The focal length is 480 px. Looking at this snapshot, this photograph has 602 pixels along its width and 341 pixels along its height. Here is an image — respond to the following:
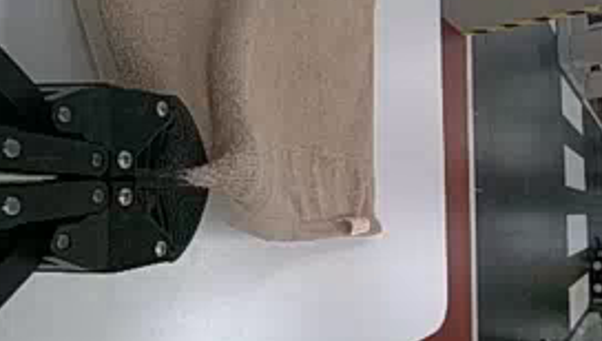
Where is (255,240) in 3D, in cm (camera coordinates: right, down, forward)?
(-3.0, 4.8, 33.7)

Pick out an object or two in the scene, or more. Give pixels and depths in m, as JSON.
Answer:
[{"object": "small pale tag", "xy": [359, 229], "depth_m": 0.407}]

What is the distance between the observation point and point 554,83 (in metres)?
5.67

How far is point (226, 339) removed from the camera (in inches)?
12.33

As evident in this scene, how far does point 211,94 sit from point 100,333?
5.63 inches

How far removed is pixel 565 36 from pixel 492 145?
3703 mm

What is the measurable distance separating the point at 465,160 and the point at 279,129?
2.80m

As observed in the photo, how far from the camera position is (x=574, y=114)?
6791 mm

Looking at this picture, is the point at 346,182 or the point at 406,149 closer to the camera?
the point at 346,182

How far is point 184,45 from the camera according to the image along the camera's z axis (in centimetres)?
29.3

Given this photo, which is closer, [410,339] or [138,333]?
[138,333]

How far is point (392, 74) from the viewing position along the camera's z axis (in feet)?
1.66

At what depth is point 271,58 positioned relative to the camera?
0.34m

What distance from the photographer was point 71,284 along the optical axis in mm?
247

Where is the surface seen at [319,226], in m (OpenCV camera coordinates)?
(0.016, 0.043, 0.372)

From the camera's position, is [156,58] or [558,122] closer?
[156,58]

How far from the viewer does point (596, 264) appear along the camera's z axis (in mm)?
7569

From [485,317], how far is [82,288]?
3309 mm
